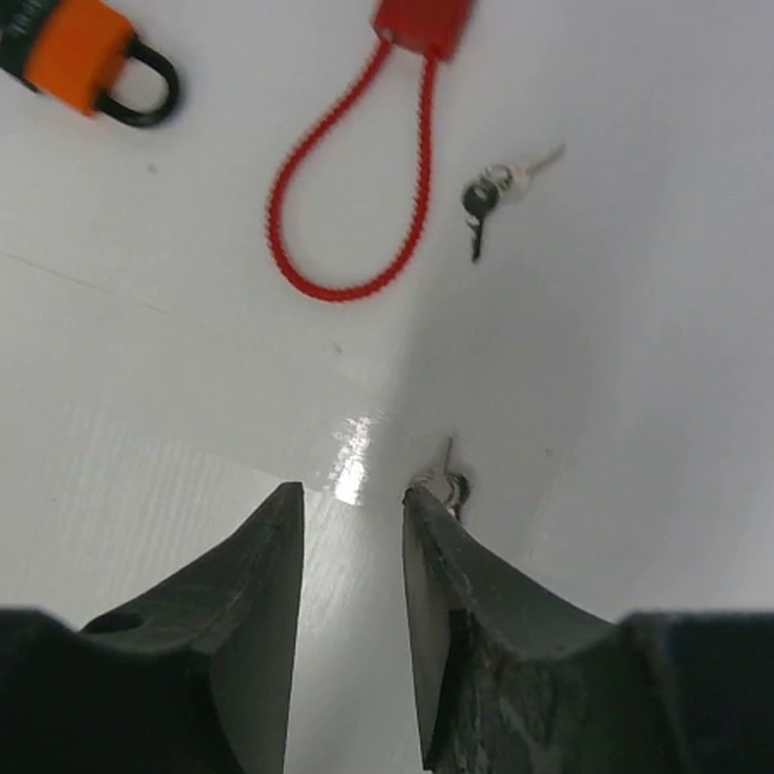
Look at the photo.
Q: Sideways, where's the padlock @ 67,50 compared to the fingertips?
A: 11.5 cm left
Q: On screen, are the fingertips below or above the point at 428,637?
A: above
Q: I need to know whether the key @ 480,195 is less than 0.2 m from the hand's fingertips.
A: yes
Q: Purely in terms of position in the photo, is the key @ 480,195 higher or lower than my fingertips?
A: higher
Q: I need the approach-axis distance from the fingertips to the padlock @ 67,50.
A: 19.9 cm
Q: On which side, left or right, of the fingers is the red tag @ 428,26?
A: right
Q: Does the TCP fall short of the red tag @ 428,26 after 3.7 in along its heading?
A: yes
